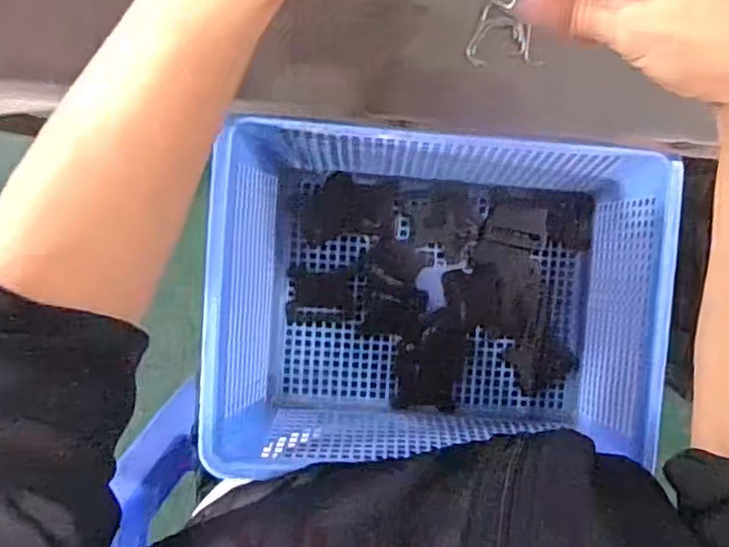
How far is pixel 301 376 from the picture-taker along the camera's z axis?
52.9 centimetres

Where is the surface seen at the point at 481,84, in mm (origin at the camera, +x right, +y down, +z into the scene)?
(70, -113, 393)

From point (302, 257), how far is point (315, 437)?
0.465 feet

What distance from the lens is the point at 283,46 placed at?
1.257ft

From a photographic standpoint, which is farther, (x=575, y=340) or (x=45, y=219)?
(x=575, y=340)

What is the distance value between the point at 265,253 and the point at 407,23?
202 millimetres

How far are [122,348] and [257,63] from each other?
0.571 feet

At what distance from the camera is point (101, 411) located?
306mm

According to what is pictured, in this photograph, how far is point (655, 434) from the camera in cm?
42.1

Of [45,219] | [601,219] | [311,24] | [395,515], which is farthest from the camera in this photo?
[601,219]

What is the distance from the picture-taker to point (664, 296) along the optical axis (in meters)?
0.42

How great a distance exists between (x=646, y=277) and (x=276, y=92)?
10.67 inches

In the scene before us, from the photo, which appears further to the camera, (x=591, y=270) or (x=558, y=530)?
(x=591, y=270)

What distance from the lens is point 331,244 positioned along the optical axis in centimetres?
52.6

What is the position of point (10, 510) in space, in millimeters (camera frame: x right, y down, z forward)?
(-122, 82, 236)

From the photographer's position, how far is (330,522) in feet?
0.96

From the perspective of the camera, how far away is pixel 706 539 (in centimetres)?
29.2

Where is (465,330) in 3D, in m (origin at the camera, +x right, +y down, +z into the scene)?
(0.082, 0.047, 0.526)

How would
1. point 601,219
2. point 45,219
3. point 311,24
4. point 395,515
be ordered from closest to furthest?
point 45,219 < point 395,515 < point 311,24 < point 601,219

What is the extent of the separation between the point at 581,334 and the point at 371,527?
0.30 m

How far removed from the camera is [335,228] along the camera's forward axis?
0.53m

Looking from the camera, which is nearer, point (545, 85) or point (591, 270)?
point (545, 85)

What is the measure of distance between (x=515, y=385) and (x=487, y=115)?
0.761ft
